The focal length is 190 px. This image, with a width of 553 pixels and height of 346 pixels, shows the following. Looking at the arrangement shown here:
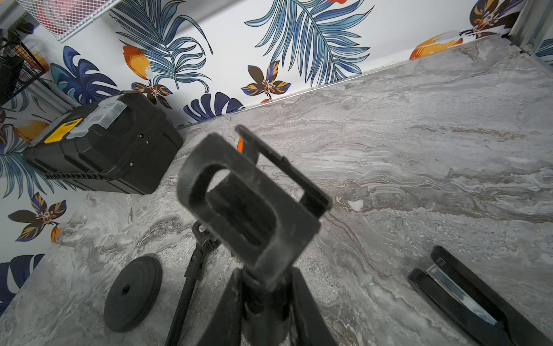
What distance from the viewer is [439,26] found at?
0.401 metres

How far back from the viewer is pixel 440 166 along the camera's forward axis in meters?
0.279

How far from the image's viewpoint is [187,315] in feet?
0.969

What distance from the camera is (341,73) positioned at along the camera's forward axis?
1.611ft

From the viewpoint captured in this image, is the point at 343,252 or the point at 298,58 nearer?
the point at 343,252

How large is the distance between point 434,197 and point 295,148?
0.236m

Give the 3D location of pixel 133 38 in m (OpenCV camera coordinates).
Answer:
(-0.339, -0.308, 0.486)

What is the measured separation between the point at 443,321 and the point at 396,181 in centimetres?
15.9

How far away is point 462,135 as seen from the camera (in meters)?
0.293

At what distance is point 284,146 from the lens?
422 mm

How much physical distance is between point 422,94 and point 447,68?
7.5 cm

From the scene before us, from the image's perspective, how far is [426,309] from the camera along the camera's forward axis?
20.4 cm

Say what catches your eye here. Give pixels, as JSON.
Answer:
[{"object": "screwdriver", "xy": [239, 144]}, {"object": "clip", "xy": [287, 239]}]

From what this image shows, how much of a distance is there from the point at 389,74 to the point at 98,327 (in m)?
0.737

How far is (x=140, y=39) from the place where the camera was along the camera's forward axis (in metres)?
0.485

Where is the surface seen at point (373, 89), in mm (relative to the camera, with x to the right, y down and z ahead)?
(231, -163, 420)

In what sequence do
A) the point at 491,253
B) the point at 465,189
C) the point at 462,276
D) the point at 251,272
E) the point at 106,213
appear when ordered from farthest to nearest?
1. the point at 106,213
2. the point at 465,189
3. the point at 491,253
4. the point at 462,276
5. the point at 251,272

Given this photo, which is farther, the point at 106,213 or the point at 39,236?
the point at 39,236
